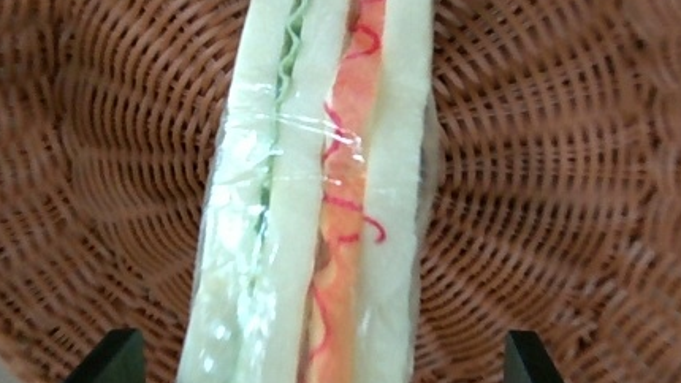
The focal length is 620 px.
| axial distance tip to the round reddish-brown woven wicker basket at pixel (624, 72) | 4.3 centimeters |
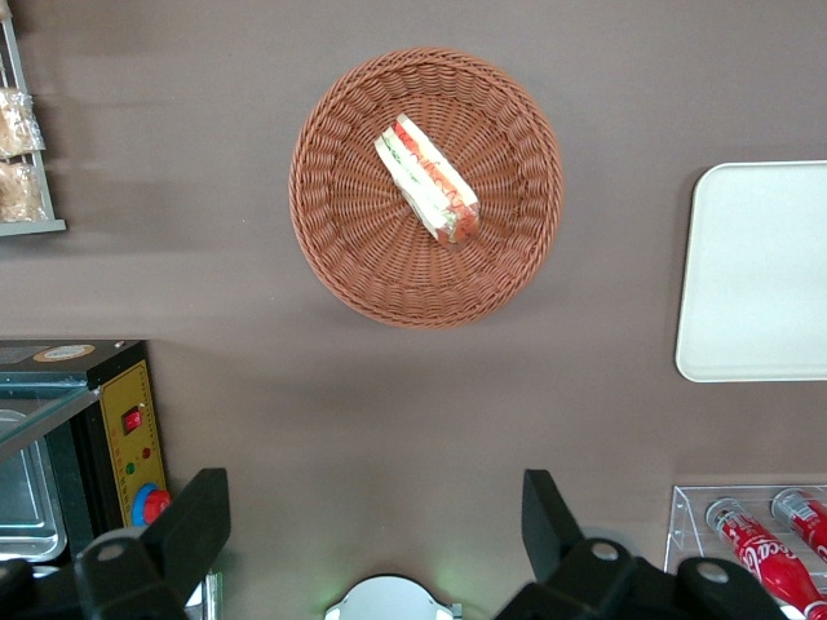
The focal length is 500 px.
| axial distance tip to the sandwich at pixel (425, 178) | 35.9 centimeters |
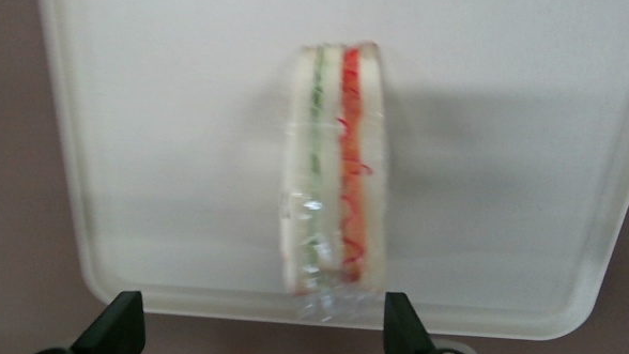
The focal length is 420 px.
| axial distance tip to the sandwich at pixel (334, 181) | 3.5 centimeters |
